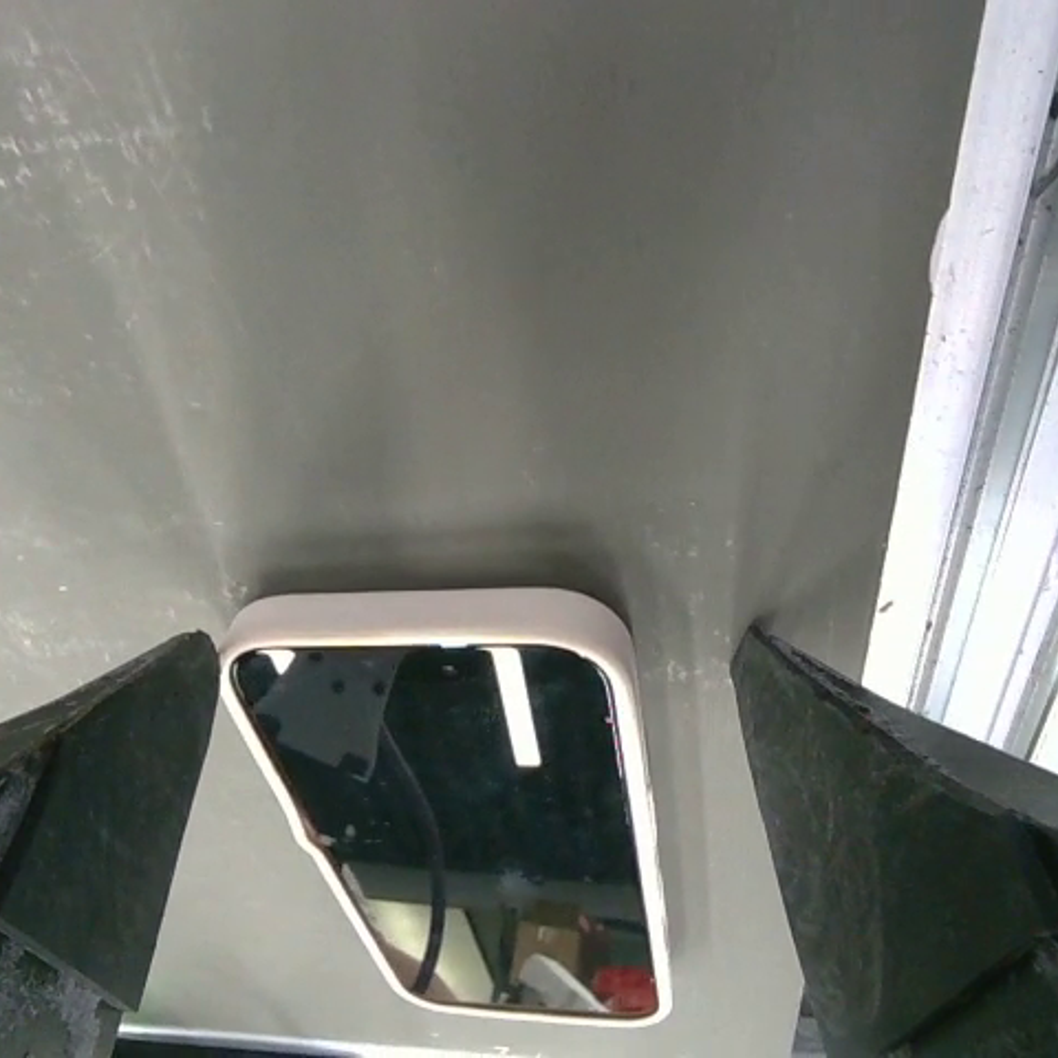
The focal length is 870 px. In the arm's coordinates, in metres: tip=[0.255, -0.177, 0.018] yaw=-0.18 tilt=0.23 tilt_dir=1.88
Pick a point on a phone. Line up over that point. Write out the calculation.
Phone: at (457, 838)
Going straight down, the gripper lands at: (478, 653)
Gap right in the image ~ -0.005 m
Gap up in the image ~ -0.055 m
Image right, in the arm's axes = (cos(yaw), sin(yaw)) = (cos(-0.18), sin(-0.18)) = (0.984, -0.179)
Image up, in the arm's axes = (-sin(yaw), cos(yaw)) = (0.179, 0.984)
Move = gap right * image right + gap up * image up = -0.005 * (0.984, -0.179) + (-0.055) * (0.179, 0.984) = (-0.015, -0.053) m
Target = tip + move = (0.255, -0.177) + (-0.015, -0.053) = (0.240, -0.230) m
Length of the move = sqrt((-0.015)**2 + (-0.053)**2) = 0.055 m
Lined up before moving (within 0.02 m)? 0.055 >= 0.02, so no
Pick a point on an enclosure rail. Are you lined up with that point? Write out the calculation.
Enclosure rail: at (1052, 441)
Going straight down, the gripper lands at: (478, 653)
Gap right in the image ~ 0.083 m
Gap up in the image ~ 0.042 m
Image right, in the arm's axes = (cos(yaw), sin(yaw)) = (cos(-0.18), sin(-0.18)) = (0.984, -0.179)
Image up, in the arm's axes = (-sin(yaw), cos(yaw)) = (0.179, 0.984)
Move = gap right * image right + gap up * image up = 0.083 * (0.984, -0.179) + 0.042 * (0.179, 0.984) = (0.089, 0.026) m
Target = tip + move = (0.255, -0.177) + (0.089, 0.026) = (0.344, -0.151) m
Length of the move = sqrt(0.089**2 + 0.026**2) = 0.093 m
Lined up (within 0.02 m)? 0.093 >= 0.02, so no
